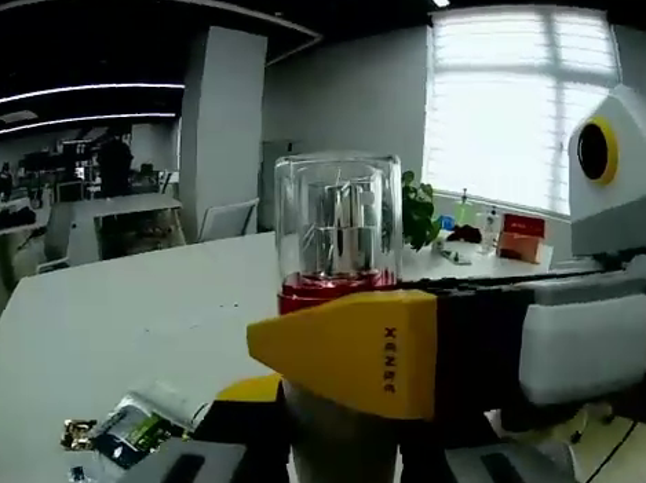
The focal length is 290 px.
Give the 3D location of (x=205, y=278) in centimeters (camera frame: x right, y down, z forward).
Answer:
(-36.1, 11.3, 84.1)

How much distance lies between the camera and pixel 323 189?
74 mm

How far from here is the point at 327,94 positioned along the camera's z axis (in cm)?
311.1

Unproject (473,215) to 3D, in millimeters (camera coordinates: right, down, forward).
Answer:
(916, -162, 1611)

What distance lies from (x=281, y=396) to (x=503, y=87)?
2.650 metres

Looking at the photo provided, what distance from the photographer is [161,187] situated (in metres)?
3.938

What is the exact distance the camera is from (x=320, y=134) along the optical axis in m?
3.257

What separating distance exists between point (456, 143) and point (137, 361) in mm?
2582

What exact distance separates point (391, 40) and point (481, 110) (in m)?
1.226

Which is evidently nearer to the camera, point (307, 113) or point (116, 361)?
point (116, 361)

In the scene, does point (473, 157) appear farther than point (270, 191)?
No

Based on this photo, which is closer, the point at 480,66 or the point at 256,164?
the point at 480,66

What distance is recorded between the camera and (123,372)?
0.401 metres

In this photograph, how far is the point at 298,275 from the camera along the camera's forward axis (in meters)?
0.079

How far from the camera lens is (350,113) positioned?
291.9cm

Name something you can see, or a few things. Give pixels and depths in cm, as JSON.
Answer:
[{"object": "white tabletop", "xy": [130, 326], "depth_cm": 53.9}, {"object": "pump bottle", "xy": [339, 224], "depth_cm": 7.5}]

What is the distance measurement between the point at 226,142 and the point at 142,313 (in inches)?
101.04

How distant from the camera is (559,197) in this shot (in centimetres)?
167.7
